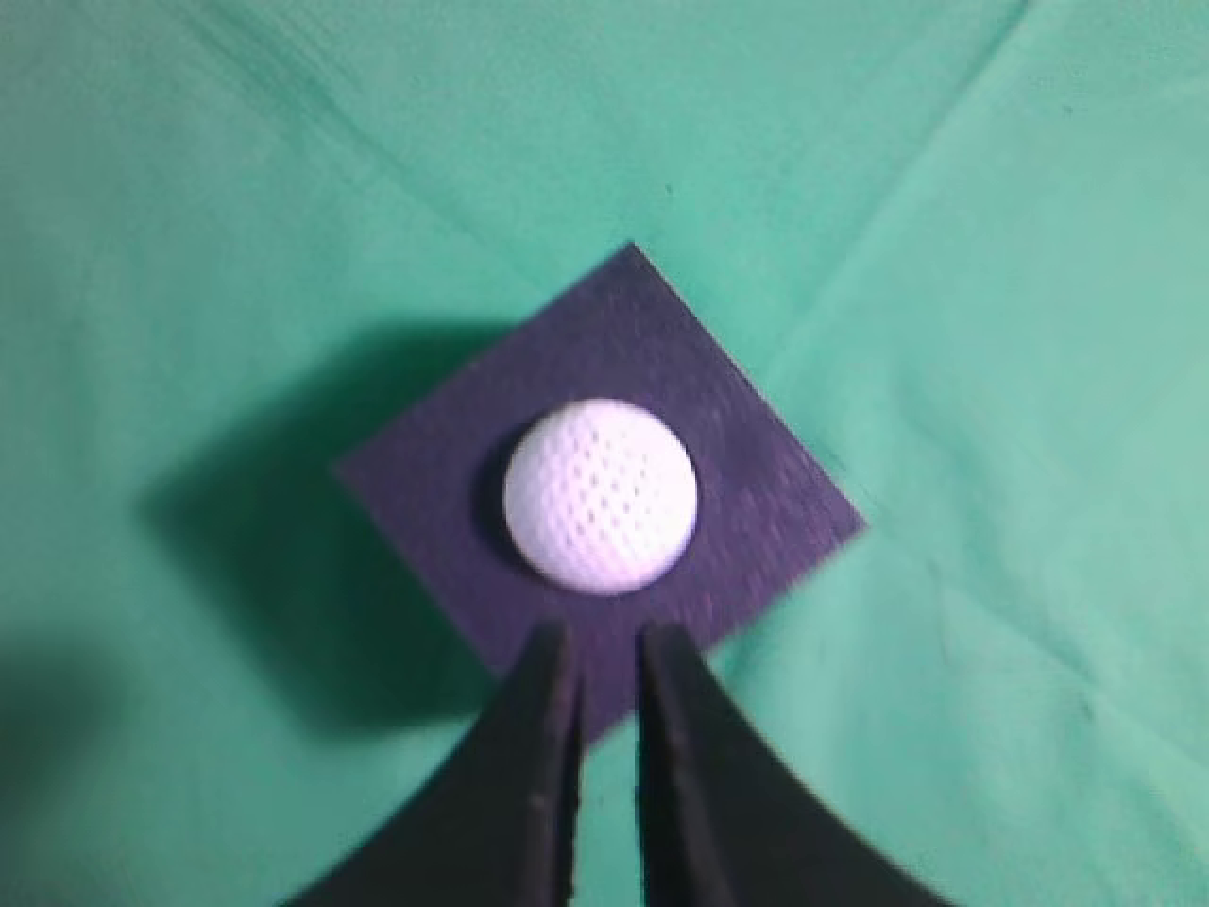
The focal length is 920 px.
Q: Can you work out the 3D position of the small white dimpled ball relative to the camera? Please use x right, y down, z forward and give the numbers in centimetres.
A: (-0.1, 1.5, 18.2)
